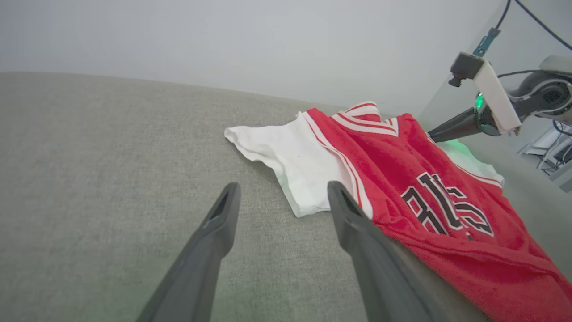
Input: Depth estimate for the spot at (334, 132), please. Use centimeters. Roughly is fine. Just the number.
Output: 27
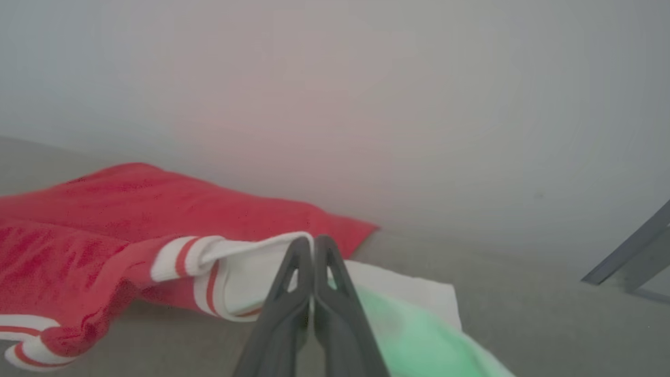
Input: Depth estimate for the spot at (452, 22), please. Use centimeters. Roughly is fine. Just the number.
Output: 27
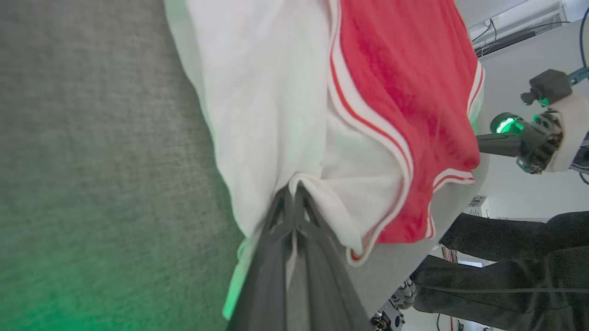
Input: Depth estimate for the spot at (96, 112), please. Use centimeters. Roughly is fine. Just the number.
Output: 6
